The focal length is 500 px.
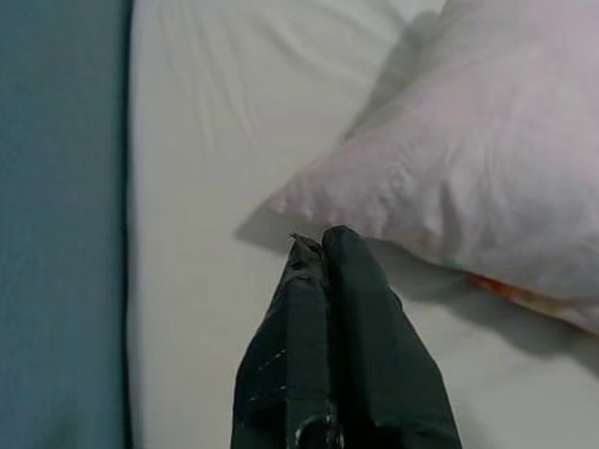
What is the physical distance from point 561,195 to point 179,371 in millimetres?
312

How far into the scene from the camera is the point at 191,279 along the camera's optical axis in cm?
44.4

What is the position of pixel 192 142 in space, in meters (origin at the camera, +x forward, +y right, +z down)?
(0.532, -0.116, -0.089)

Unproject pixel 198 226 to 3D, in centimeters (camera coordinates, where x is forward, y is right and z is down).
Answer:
(47.4, -9.6, 0.2)

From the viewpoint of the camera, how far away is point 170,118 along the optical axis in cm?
55.1

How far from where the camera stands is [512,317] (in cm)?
43.1

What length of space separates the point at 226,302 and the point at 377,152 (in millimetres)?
180

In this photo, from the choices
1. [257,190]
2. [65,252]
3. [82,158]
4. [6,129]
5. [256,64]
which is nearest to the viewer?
[6,129]

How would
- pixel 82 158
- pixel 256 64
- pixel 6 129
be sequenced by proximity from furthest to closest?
pixel 256 64
pixel 82 158
pixel 6 129

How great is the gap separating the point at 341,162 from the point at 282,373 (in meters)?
0.346

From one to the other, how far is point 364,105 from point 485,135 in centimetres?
23.0

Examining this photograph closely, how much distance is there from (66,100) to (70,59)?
0.046 metres

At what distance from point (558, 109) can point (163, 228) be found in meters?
0.345

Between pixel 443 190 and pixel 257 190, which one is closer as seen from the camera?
pixel 443 190

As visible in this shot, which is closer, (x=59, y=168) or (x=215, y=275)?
(x=59, y=168)

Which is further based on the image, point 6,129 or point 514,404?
point 514,404

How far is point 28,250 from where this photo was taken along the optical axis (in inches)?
10.78

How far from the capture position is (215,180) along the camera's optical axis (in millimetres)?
504

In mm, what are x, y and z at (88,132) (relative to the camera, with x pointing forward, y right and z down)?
(421, -183, -80)

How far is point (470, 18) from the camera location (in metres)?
0.459

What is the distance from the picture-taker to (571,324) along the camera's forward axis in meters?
0.426

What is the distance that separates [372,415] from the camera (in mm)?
62

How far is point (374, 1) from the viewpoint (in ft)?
2.351
